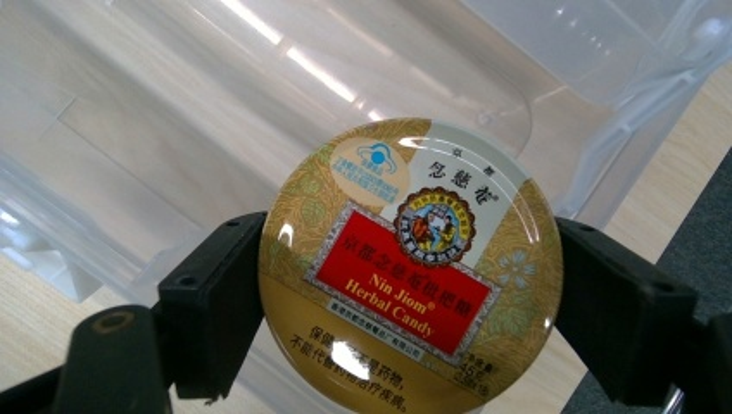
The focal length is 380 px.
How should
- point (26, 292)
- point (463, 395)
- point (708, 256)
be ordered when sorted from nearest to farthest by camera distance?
point (463, 395) < point (26, 292) < point (708, 256)

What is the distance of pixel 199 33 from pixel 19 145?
113 mm

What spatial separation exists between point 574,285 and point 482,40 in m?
0.186

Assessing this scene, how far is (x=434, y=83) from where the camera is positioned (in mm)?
219

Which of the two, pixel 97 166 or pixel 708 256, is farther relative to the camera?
pixel 708 256

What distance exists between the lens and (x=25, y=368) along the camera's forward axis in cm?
19.2

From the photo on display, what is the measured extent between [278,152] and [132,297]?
0.110 m

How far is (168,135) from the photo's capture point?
206 millimetres

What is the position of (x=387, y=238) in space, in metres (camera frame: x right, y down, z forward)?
(0.004, 0.006, 0.074)

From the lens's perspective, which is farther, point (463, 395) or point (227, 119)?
point (227, 119)

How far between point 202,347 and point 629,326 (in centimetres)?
7.2

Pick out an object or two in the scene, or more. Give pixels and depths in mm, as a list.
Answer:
- round gold candy tin (411, 264): 73 mm

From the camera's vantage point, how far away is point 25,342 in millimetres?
193

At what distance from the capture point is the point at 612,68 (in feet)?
0.751

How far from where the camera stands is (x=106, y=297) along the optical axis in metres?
0.198

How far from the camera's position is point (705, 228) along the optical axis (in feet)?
3.084

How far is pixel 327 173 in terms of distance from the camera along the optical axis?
7.4 cm

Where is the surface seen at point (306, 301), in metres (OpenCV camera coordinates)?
(-0.012, 0.019, 0.074)
